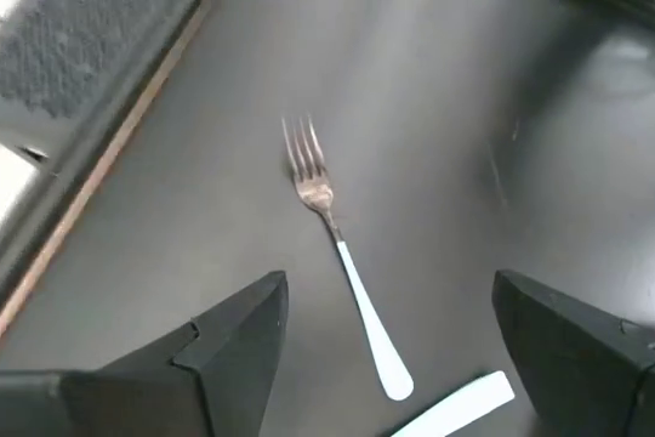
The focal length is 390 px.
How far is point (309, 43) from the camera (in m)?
0.277
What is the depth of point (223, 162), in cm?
24.7
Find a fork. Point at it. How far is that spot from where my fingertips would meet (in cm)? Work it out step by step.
Where the fingertips would meet: at (395, 290), depth: about 11.0 cm
Fork: at (305, 153), depth: about 25.9 cm
Forward = object depth - fingertip depth = 25.9 - 11.0 = 14.9 cm
Right of the fingertips: about -4.5 cm
Down from the fingertips: about -6.4 cm
Total distance = sqrt(forward^2 + right^2 + down^2) = sqrt(14.9^2 + (-4.5)^2 + (-6.4)^2) = 16.8 cm
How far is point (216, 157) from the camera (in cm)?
24.6
